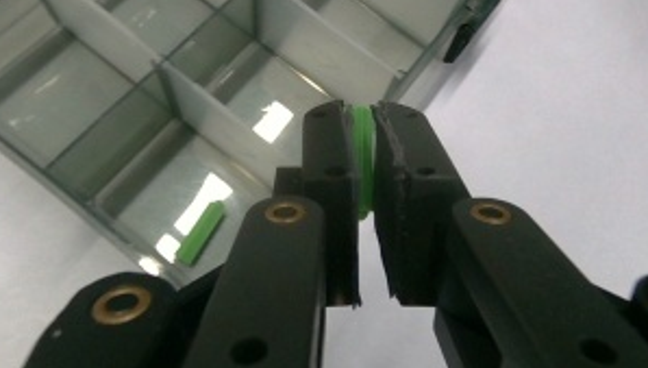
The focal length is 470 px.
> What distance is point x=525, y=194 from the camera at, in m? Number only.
0.200
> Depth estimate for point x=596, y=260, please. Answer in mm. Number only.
195
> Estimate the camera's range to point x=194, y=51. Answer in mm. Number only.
164
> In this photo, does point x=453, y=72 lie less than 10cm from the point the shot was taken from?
No.
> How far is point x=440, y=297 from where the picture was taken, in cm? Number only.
8.8
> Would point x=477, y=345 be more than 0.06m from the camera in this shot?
Yes.
